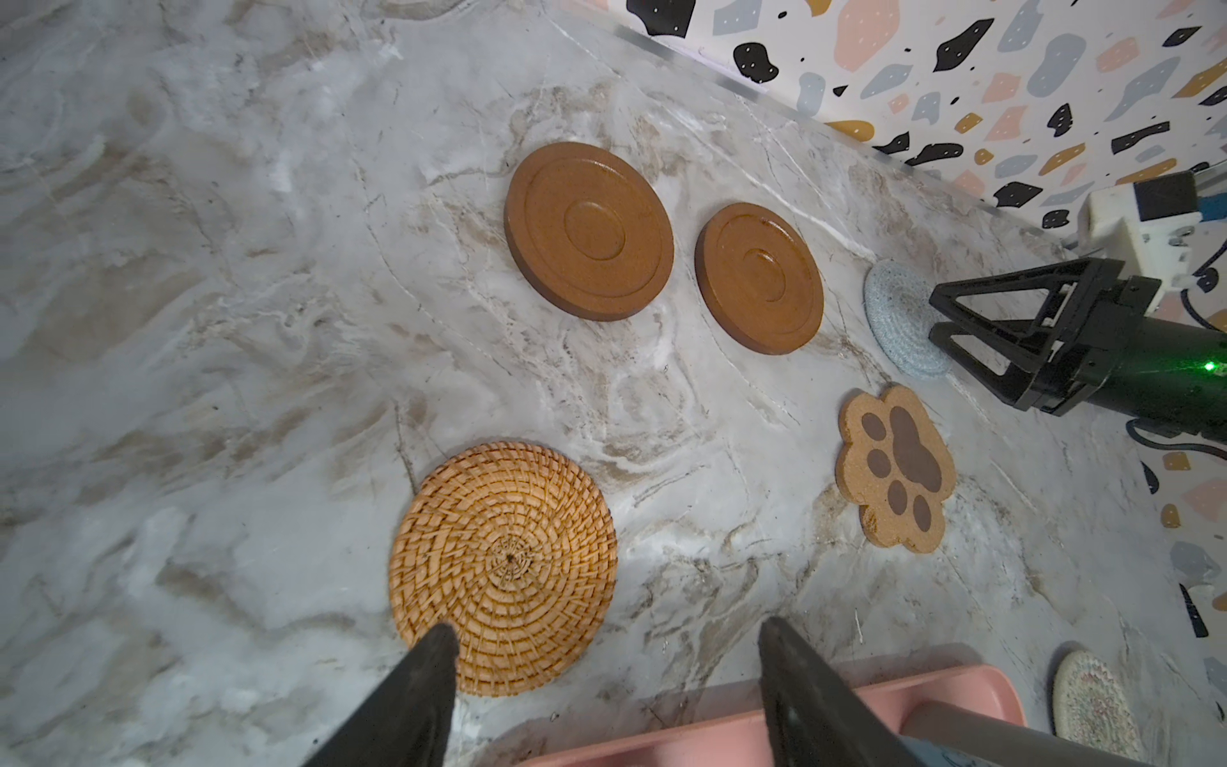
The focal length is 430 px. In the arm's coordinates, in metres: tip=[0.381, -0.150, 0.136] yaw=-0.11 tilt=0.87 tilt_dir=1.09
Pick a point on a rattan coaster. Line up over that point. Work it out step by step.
Rattan coaster: at (504, 564)
Where the gripper would land: (504, 596)
Offset right in the picture ≈ -0.001 m
Offset up in the picture ≈ 0.012 m
Picture right, in the arm's axes = (cos(yaw), sin(yaw)) = (cos(-0.11), sin(-0.11)) = (0.994, -0.110)
Picture up, in the arm's axes = (-sin(yaw), cos(yaw)) = (0.110, 0.994)
Move = offset right * picture right + offset up * picture up = -0.001 * (0.994, -0.110) + 0.012 * (0.110, 0.994) = (0.000, 0.012) m
Goal = tip + move = (0.381, -0.150) + (0.000, 0.012) = (0.381, -0.138) m
Length of the move = sqrt(0.000^2 + 0.012^2) = 0.012 m
Already lined up (within 0.02 m)? 0.012 < 0.02, so yes
